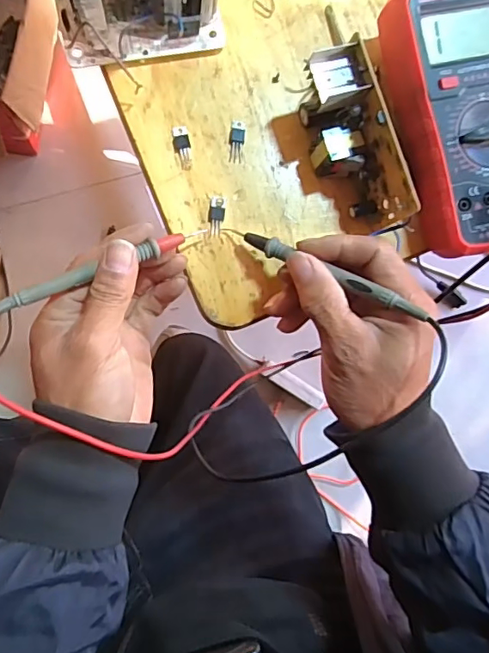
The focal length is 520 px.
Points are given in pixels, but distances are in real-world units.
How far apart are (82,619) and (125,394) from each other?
0.12 meters

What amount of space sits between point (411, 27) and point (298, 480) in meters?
0.45

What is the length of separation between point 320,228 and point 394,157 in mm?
72

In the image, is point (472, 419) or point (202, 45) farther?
point (472, 419)

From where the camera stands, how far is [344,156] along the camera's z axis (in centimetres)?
33.7

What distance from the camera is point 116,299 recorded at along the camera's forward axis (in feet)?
1.00

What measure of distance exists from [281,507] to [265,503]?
0.055 feet

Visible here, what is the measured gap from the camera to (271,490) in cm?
55.9

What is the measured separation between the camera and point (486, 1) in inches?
13.19

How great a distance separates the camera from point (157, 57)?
0.35 meters

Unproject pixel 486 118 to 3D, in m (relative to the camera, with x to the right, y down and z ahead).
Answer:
(0.161, -0.139, 0.338)

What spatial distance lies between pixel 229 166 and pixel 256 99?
54 millimetres

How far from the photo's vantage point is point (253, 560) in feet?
1.72

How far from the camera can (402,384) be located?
0.30 metres

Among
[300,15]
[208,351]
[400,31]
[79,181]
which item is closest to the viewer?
[400,31]

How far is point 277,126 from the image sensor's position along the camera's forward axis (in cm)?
36.4

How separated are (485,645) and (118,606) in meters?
0.21

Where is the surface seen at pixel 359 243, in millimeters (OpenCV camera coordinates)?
(69, -50, 309)

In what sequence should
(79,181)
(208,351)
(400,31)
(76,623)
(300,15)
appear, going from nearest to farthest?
(76,623) < (400,31) < (300,15) < (208,351) < (79,181)

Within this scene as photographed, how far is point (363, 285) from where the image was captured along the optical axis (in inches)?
12.04

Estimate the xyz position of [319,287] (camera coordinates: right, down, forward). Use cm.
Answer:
(4.4, -2.3, 30.4)

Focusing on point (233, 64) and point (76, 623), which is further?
point (233, 64)

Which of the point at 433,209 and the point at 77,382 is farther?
the point at 433,209
